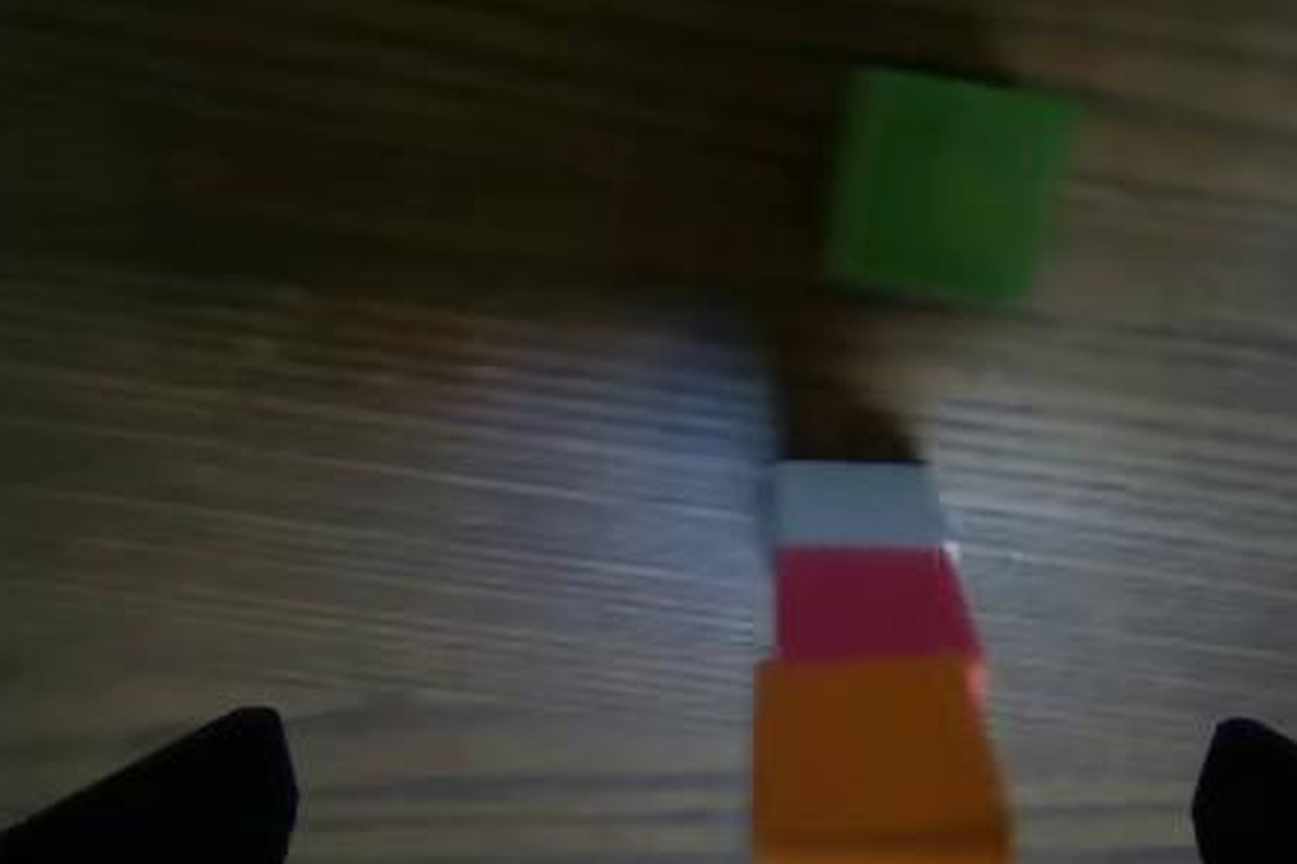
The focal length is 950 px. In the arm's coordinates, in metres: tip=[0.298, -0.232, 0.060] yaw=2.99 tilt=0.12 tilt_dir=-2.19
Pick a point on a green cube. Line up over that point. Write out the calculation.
Green cube: pixel (958, 146)
Spot straight below the gripper: (735, 775)
Offset right in the image ~ 0.027 m
Offset up in the image ~ 0.059 m
Image right, in the arm's axes = (cos(yaw), sin(yaw)) = (cos(2.99), sin(2.99)) = (-0.989, 0.151)
Image up, in the arm's axes = (-sin(yaw), cos(yaw)) = (-0.151, -0.989)
Move = offset right * image right + offset up * image up = 0.027 * (-0.989, 0.151) + 0.059 * (-0.151, -0.989) = (-0.036, -0.054) m
Goal = tip + move = (0.298, -0.232) + (-0.036, -0.054) = (0.262, -0.286) m
Length of the move = sqrt((-0.036)**2 + (-0.054)**2) = 0.065 m
Lined up before moving (within 0.02 m)? 0.065 >= 0.02, so no
